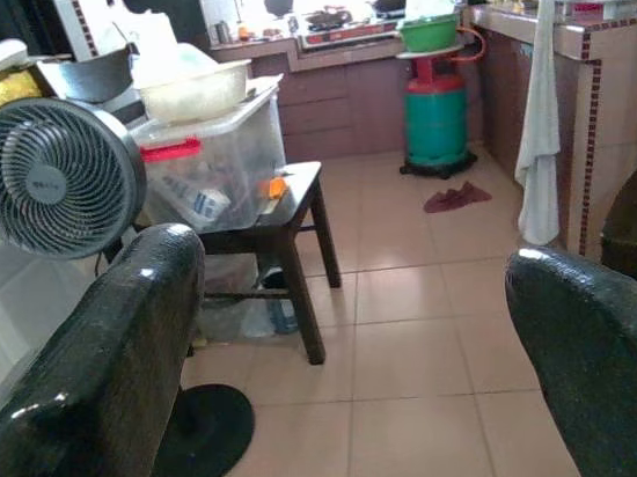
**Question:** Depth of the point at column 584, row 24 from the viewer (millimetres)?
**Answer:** Around 1057 mm.

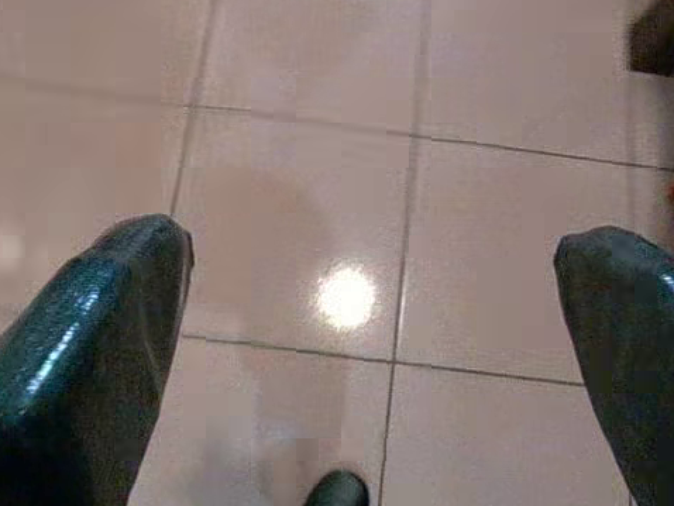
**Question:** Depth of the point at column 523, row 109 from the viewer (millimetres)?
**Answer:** Around 785 mm.

